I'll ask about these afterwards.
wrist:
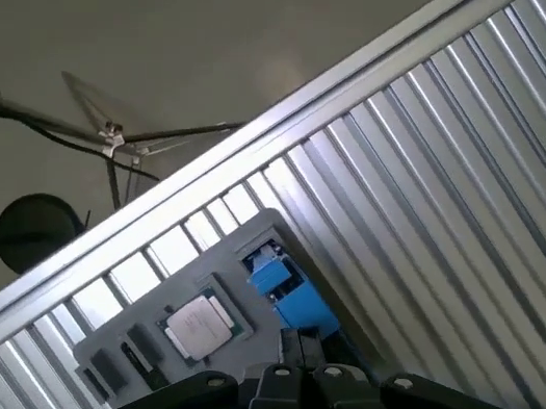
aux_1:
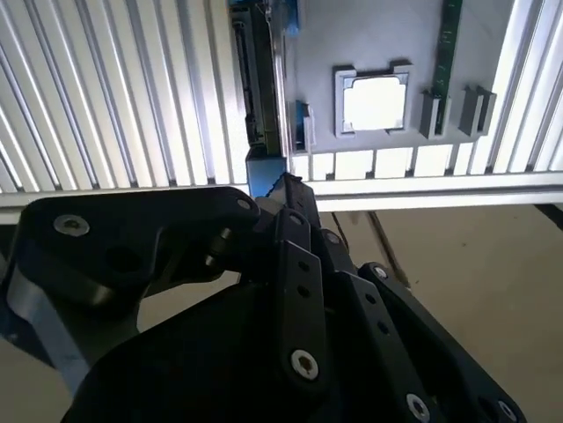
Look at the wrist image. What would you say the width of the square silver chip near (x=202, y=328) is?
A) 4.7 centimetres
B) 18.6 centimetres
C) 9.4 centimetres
A
